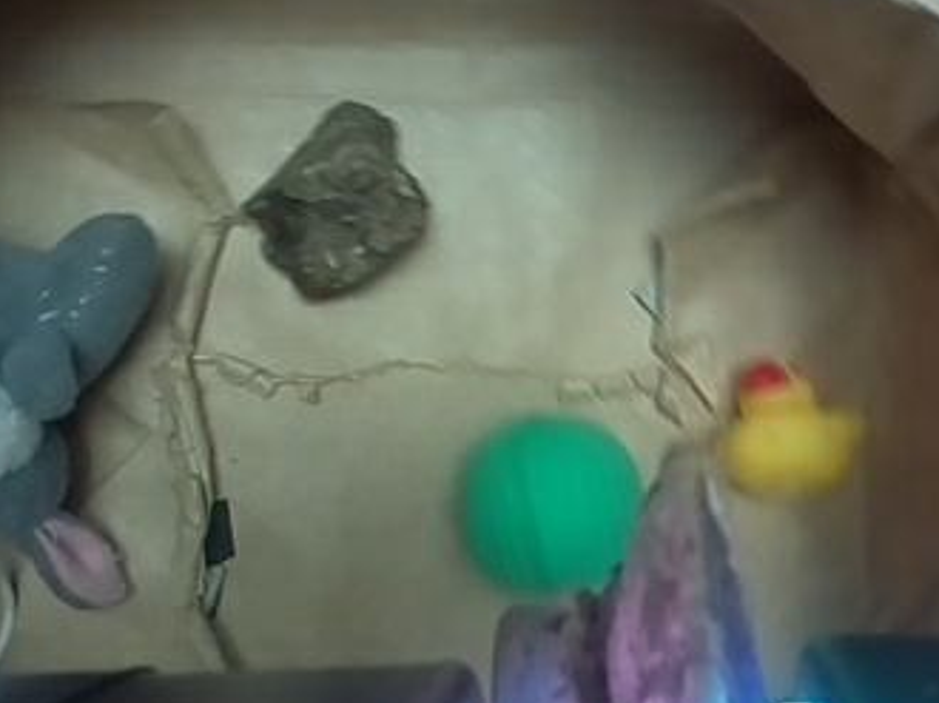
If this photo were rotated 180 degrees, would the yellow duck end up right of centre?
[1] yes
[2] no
[2] no
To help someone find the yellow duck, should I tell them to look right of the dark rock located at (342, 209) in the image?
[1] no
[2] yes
[2] yes
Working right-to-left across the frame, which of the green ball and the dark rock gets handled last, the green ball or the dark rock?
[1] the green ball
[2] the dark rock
[2] the dark rock
